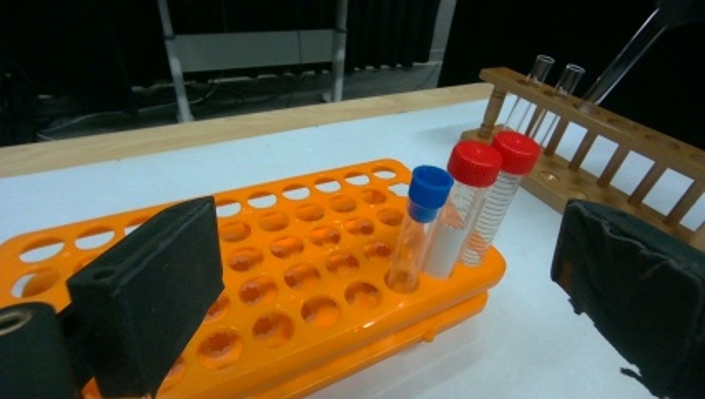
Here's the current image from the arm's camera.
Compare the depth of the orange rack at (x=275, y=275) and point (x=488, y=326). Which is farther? point (x=488, y=326)
